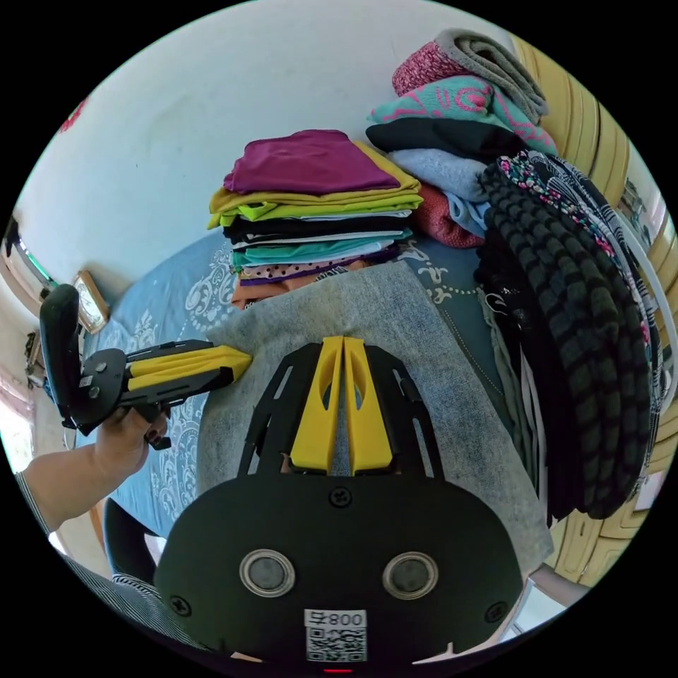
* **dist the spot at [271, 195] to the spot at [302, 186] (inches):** 2
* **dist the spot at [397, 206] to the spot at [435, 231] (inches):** 5
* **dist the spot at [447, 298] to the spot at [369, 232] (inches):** 8
